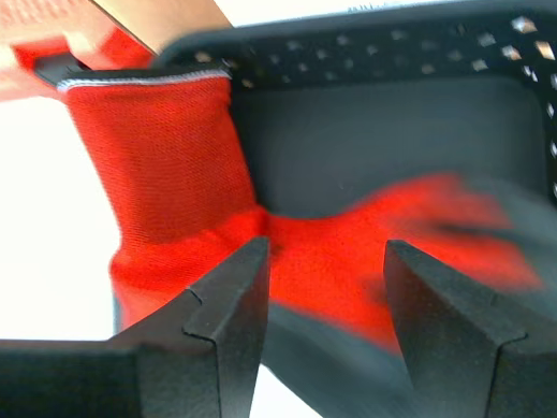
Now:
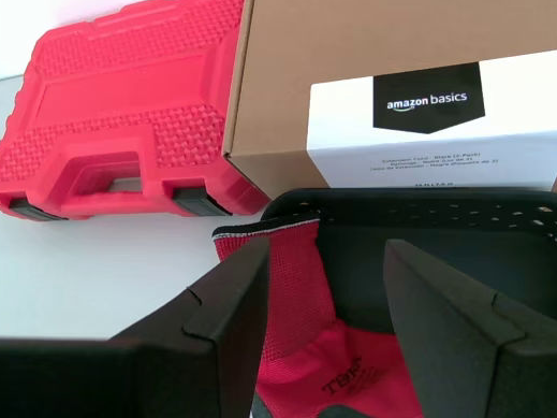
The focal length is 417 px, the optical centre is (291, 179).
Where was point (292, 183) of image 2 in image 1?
[177, 20]
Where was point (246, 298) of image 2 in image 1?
on the gripper
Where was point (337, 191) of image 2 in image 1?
[243, 31]
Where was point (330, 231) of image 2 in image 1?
[249, 101]
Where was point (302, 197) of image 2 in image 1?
[197, 46]
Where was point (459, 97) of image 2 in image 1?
out of view
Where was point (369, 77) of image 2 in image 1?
out of view
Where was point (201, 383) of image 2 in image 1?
on the gripper
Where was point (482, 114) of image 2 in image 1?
out of view
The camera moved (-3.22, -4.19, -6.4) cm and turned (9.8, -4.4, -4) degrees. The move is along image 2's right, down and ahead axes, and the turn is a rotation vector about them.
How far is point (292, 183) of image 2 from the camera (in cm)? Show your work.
Same point in image 1: (177, 20)
Lens distortion: small
With the camera's turn undone = (177, 20) rotated by (-9.8, 4.4, 4) degrees = (224, 93)
Disparity in y = 93 - 183 = -90 px
Pixels from centre = 93 - 179 = -86 px
Depth = (focal length · move down - pixels from centre · move ahead) / disparity = (417 · (-4.19) - (-86) · (-6.4)) / (-90) = (-1747.23 - 550.4) / (-90) = -2297.63 / (-90) = 25.5 cm
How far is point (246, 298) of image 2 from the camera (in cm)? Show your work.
Same point in image 1: it moves with the camera, so can't triangulate
Estimated depth ≈ 7.4 cm
